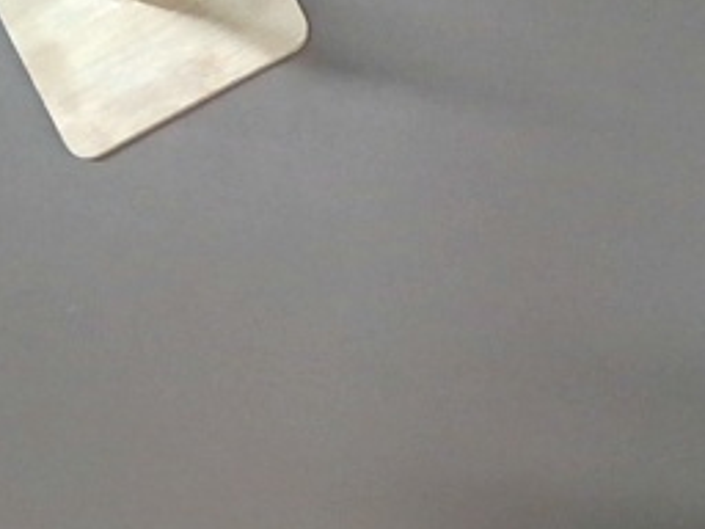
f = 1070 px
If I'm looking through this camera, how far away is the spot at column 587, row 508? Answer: 63.7 centimeters.
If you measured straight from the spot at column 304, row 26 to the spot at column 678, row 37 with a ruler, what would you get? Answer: 21.5 centimeters.
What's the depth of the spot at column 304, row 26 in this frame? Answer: 63.1 centimeters.
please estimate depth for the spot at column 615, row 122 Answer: 62.7 centimeters.
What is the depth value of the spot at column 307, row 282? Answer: 64.4 centimeters.
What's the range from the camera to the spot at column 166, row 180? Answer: 64.8 centimeters.
